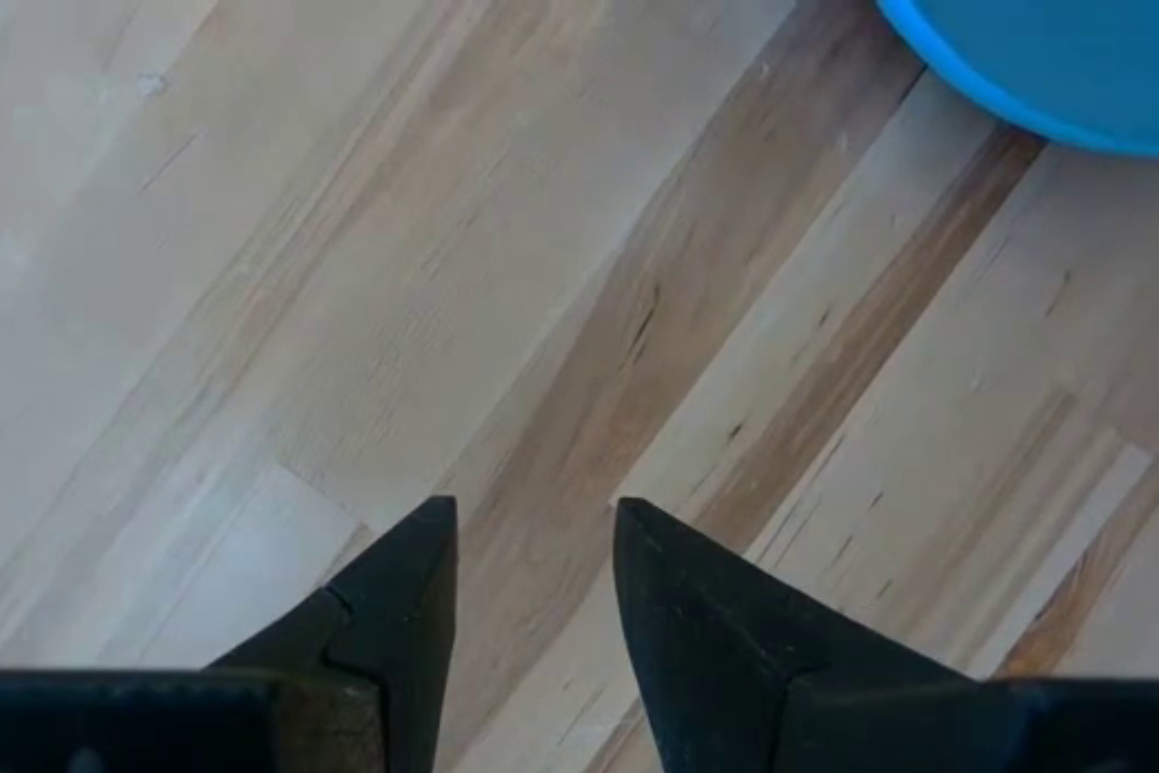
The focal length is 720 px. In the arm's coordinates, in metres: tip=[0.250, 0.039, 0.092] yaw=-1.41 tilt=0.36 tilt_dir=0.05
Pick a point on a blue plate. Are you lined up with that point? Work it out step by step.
Blue plate: pixel (1069, 65)
Where the gripper would land: (500, 473)
Error right in the image: about 0.163 m
Error up in the image: about 0.117 m
Image right, in the arm's axes = (cos(yaw), sin(yaw)) = (cos(-1.41), sin(-1.41)) = (0.160, -0.987)
Image up, in the arm's axes = (-sin(yaw), cos(yaw)) = (0.987, 0.160)
Move = error right * image right + error up * image up = 0.163 * (0.160, -0.987) + 0.117 * (0.987, 0.160) = (0.142, -0.142) m
Goal = tip + move = (0.250, 0.039) + (0.142, -0.142) = (0.392, -0.103) m
Distance to move = sqrt(0.142^2 + (-0.142)^2) = 0.201 m
Lined up (within 0.02 m)? 0.201 >= 0.02, so no
